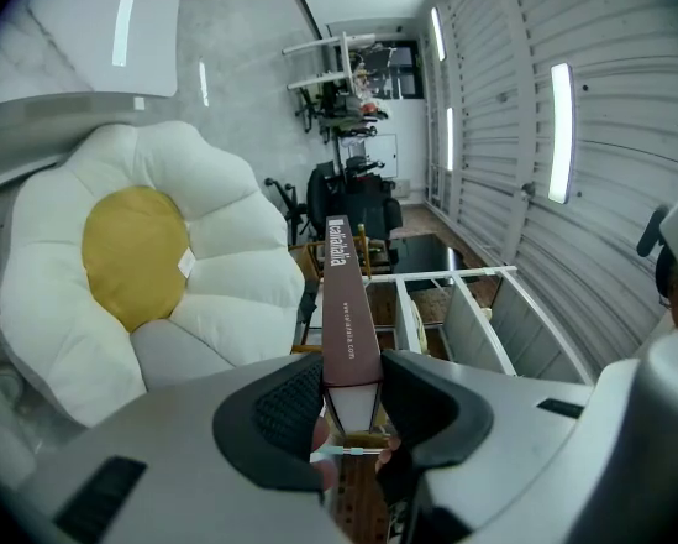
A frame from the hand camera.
viewer distance to pixel x=232, y=207	0.6 m.
pixel x=232, y=207 to pixel x=393, y=170 dist	4.9 m.
proximity winner pixel x=251, y=280 vs pixel x=393, y=170	Pixel x=251, y=280.
viewer distance to pixel x=380, y=195	1.8 m.
camera-to-pixel x=316, y=157 distance	2.8 m.
camera-to-pixel x=183, y=328 distance	0.4 m.
depth reading for pixel x=509, y=146	1.7 m.
